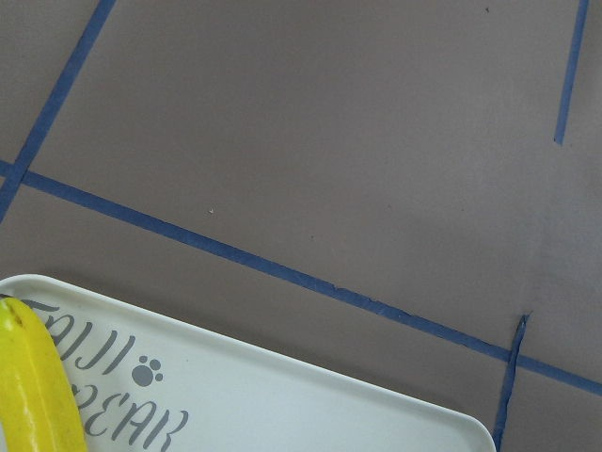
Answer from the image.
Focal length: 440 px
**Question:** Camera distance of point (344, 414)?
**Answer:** 32.0 cm

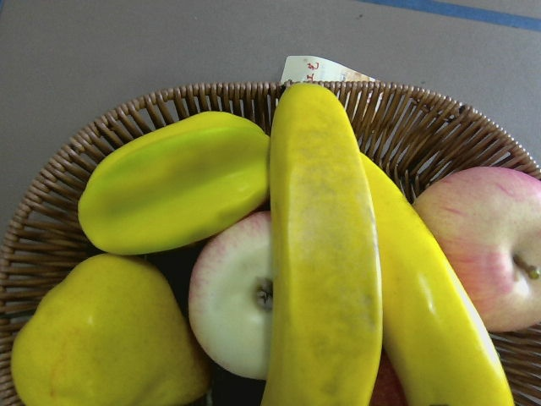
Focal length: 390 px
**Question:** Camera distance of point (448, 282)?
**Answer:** 15.4 cm

